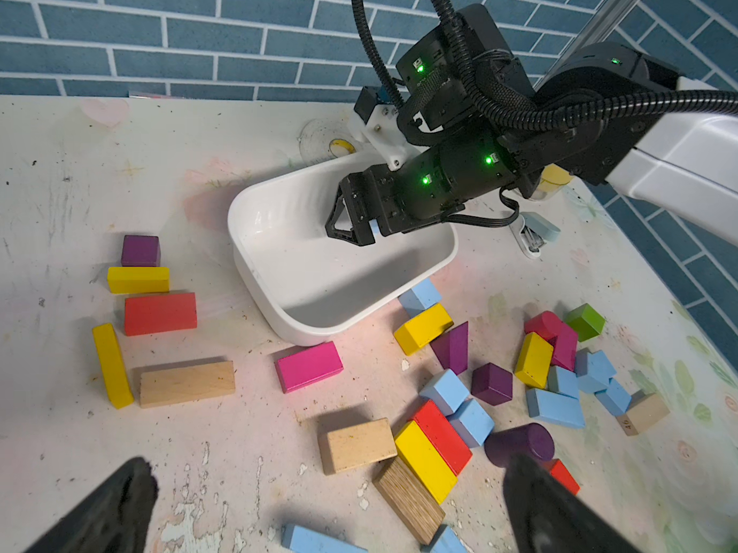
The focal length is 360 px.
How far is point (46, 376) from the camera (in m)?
0.285
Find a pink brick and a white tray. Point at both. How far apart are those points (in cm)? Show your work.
Pink brick: pixel (311, 365), depth ≈ 33.7 cm
White tray: pixel (318, 282), depth ≈ 39.8 cm
Offset in the image plane ≈ 6.8 cm
Depth offset = 39.8 - 33.7 = 6.1 cm
Total distance = √(offset in the image plane² + depth offset²) = √(6.8² + 6.1²) = 9.1 cm
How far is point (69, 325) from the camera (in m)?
0.307
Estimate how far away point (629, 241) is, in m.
0.703
